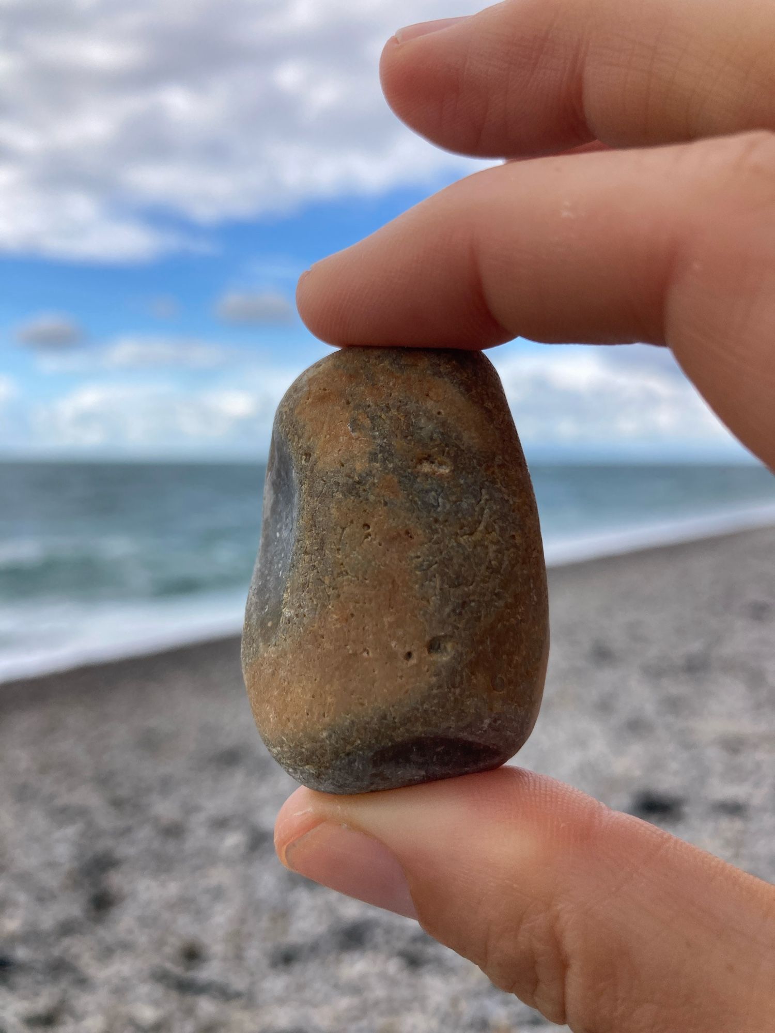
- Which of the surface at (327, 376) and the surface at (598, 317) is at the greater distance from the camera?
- The surface at (327, 376)
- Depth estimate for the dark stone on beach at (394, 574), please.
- 4.3 inches
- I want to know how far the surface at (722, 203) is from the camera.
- 3.3 inches
